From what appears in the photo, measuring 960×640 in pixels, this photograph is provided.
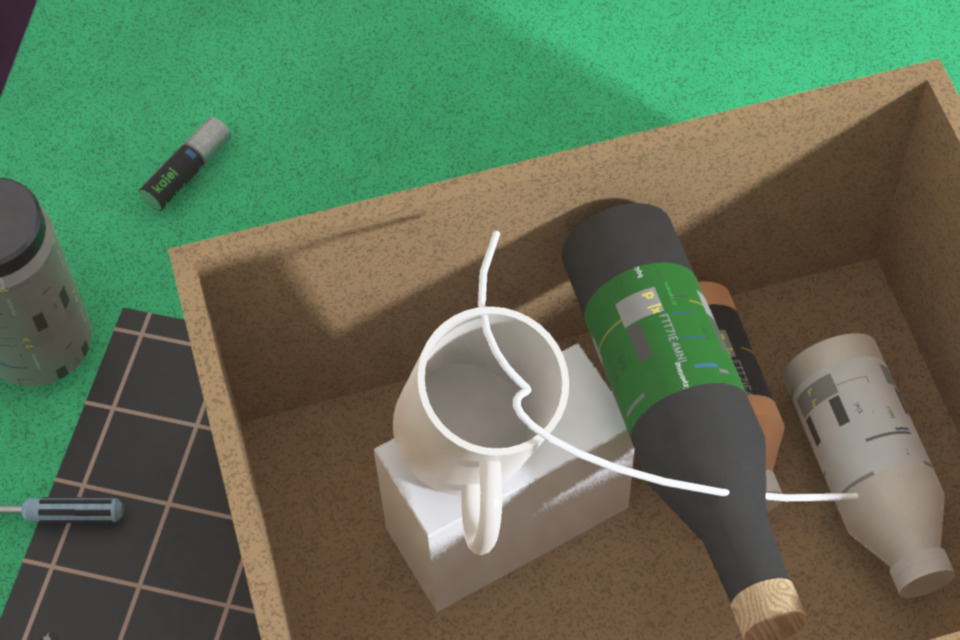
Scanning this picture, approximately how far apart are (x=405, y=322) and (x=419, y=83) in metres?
0.22

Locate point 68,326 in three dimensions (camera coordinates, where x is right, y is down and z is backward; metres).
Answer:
(-0.226, 0.004, -1.046)

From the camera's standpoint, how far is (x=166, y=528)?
1.03 meters

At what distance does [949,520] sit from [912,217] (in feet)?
0.54

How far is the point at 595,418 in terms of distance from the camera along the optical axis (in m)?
0.95

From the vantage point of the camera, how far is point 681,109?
3.830 ft

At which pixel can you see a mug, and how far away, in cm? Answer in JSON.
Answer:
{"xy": [478, 411], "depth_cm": 93.3}

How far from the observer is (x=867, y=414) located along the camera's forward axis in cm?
99.2

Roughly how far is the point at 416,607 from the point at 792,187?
0.30 m

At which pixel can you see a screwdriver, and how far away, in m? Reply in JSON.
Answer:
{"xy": [68, 509], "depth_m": 1.023}

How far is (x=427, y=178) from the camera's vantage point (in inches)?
45.10

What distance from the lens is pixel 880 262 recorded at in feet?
3.61

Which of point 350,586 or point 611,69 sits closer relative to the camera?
point 350,586

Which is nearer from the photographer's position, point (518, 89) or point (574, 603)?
point (574, 603)

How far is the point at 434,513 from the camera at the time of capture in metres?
0.92

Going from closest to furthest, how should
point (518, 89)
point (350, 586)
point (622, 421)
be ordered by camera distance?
point (622, 421) → point (350, 586) → point (518, 89)

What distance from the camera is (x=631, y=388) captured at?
91.1cm

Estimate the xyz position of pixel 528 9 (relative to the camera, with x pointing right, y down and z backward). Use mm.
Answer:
(31, -198, -1211)

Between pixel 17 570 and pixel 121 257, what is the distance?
0.20 metres
